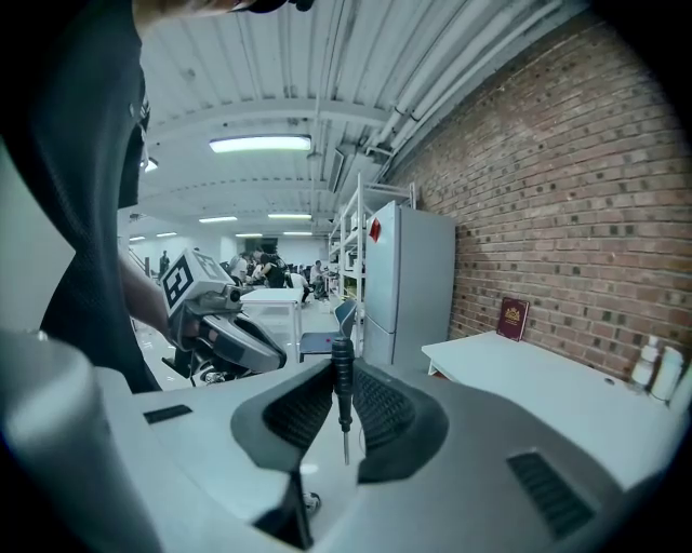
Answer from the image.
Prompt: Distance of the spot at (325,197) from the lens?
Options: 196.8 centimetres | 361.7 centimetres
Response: 361.7 centimetres

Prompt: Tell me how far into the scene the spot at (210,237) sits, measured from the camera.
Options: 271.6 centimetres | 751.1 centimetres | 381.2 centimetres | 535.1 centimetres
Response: 381.2 centimetres

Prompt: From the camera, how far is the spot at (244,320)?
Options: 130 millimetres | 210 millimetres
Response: 210 millimetres

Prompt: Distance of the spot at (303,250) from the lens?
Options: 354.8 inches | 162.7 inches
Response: 162.7 inches

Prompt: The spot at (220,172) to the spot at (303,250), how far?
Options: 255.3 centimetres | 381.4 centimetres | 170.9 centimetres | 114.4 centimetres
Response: 255.3 centimetres

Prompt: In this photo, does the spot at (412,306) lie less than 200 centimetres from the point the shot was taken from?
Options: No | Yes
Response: Yes

